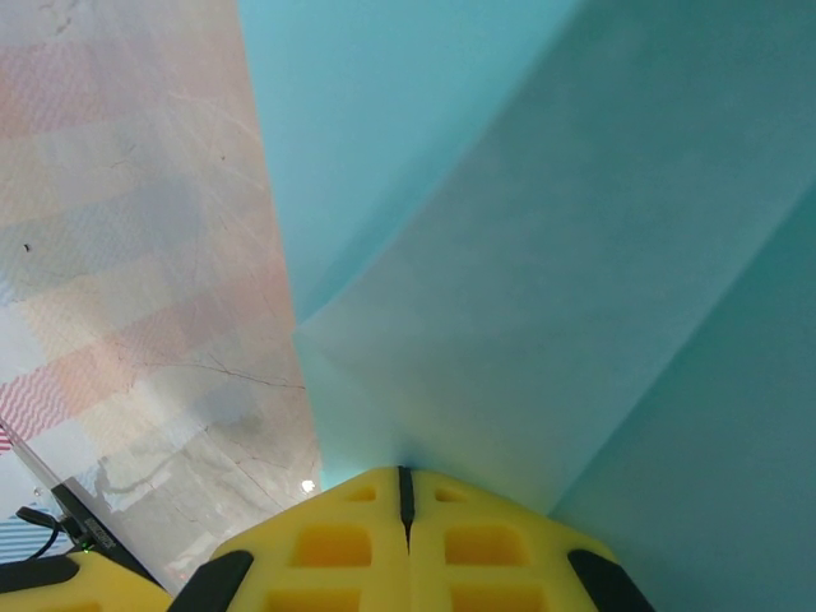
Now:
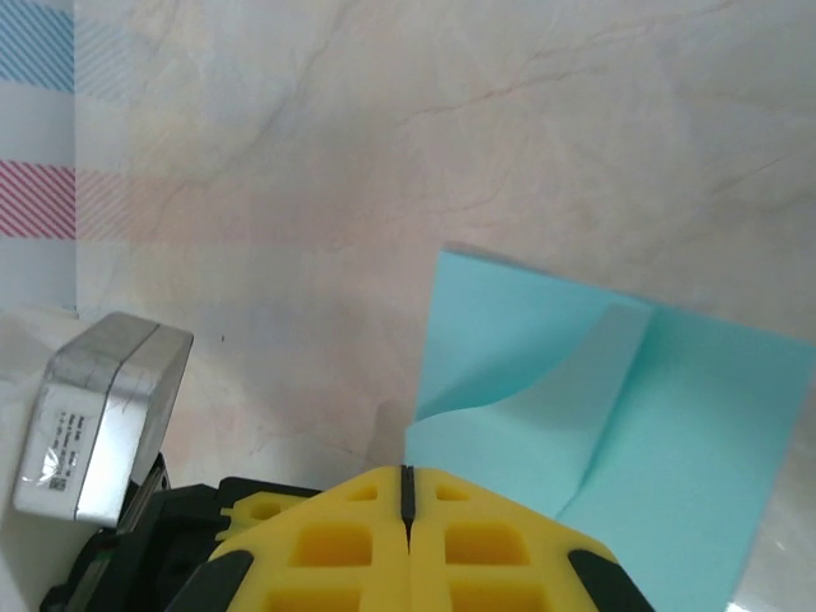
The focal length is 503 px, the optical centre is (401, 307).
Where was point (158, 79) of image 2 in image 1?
out of view
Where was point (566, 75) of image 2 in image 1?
out of view
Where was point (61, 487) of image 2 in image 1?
out of view
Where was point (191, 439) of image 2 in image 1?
[69, 383]
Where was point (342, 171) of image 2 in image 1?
out of view
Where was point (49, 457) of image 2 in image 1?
out of view
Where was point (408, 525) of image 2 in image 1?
on the gripper
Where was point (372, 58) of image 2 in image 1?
out of view
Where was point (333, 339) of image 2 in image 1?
[135, 202]
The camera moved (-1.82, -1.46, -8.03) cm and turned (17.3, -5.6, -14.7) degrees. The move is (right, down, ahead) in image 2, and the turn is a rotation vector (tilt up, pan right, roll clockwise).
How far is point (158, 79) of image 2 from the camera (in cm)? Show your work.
Same point in image 1: out of view, so can't triangulate
Depth by eye ≈ 34.3 cm
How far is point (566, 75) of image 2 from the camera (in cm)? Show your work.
Same point in image 1: out of view, so can't triangulate
Depth by eye ≈ 12.4 cm
